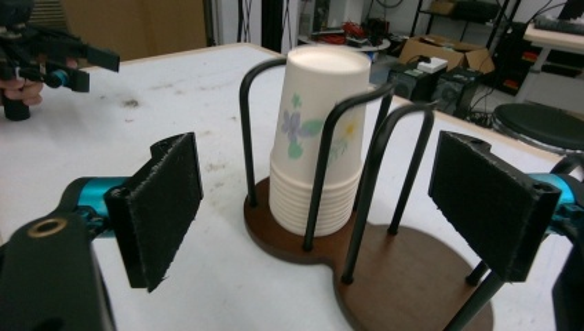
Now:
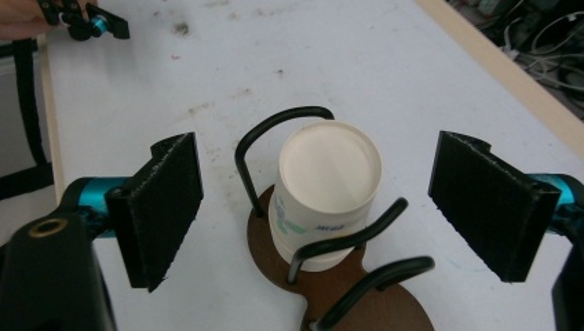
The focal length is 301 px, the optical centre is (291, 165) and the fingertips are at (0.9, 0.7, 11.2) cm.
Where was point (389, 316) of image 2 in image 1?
[412, 251]
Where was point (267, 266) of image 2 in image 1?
[278, 240]
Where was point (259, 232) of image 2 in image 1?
[259, 218]
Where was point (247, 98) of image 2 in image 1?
[209, 136]
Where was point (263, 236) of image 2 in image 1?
[265, 220]
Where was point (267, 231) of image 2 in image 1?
[269, 215]
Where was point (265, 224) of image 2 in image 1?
[263, 211]
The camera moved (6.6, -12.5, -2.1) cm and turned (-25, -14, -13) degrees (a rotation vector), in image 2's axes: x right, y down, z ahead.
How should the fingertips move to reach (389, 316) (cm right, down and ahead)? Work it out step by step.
Same point in image 1: (412, 251)
Lens distortion: small
With the camera's turn undone = (412, 251) rotated by (25, 14, 13) degrees = (490, 156)
Disparity in y = 156 − 316 = -160 px
Pixels from centre = 156 − 165 = -9 px
Depth = (focal length × move down − pixels from centre × move ahead) ÷ disparity = (301 × (-12.5) − (-9) × (-2.1)) ÷ (-160) = (-3762.5 − 18.9) ÷ (-160) = -3781.4 ÷ (-160) = 23.6 cm
Right of the camera ≈ 7.7 cm
Down from the camera ≈ 12.0 cm
Offset = (right, down, depth) − fingertips = (7.7, 12.0, 23.6) − (0.9, 0.7, 11.2) = (6.8, 11.3, 12.4) cm
Would closing now pinch that exact spot? no
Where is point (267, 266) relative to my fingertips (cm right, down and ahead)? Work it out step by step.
Same point in image 1: (278, 240)
Lens distortion: small
With the camera's turn undone = (278, 240) rotated by (25, 14, 13) degrees = (351, 111)
Disparity in y = 111 − 266 = -155 px
Pixels from centre = 111 − 165 = -54 px
Depth = (focal length × move down − pixels from centre × move ahead) ÷ disparity = (301 × (-12.5) − (-54) × (-2.1)) ÷ (-155) = (-3762.5 − 113.4) ÷ (-155) = -3875.9 ÷ (-155) = 25.0 cm
Right of the camera = (x − centre x) × depth ÷ focal length = (267 − 291) × 25.0 ÷ 301 = -2.0 cm
Down from the camera = (y − centre y) × depth ÷ focal length = (266 − 165) × 25.0 ÷ 301 = 8.4 cm
Offset = (right, down, depth) − fingertips = (-2.0, 8.4, 25.0) − (0.9, 0.7, 11.2) = (-2.9, 7.7, 13.8) cm
Would closing now pinch that exact spot? no
